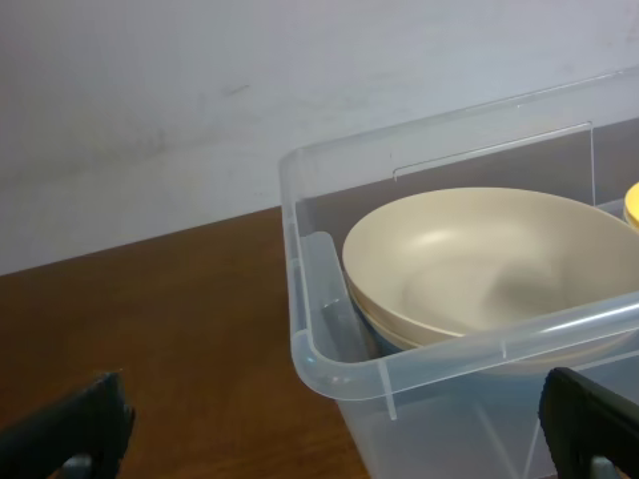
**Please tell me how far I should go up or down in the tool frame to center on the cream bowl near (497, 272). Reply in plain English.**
Shift 10.6 cm down.

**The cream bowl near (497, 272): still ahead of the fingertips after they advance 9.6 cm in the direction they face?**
Yes

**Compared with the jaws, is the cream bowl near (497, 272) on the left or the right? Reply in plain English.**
The answer is right.

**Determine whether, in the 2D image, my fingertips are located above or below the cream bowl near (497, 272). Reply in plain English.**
The fingertips appear below the cream bowl near (497, 272) in the 2D image.

